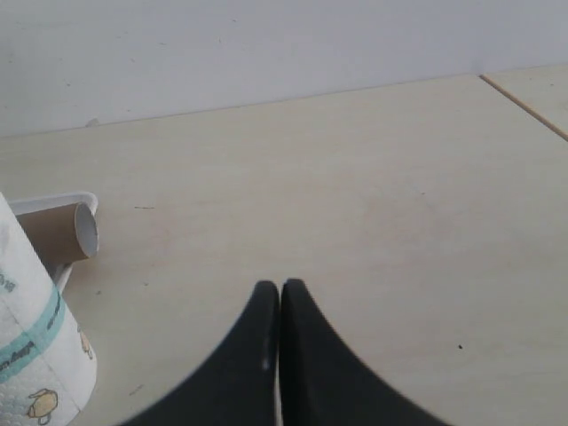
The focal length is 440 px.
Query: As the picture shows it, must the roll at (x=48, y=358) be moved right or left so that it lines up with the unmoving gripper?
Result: Right.
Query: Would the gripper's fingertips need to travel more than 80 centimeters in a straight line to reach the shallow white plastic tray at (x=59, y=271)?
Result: No.
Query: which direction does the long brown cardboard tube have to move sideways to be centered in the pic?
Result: Right.
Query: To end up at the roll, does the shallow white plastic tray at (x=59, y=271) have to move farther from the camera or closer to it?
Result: Closer.
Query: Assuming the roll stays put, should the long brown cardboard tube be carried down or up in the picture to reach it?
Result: Down.
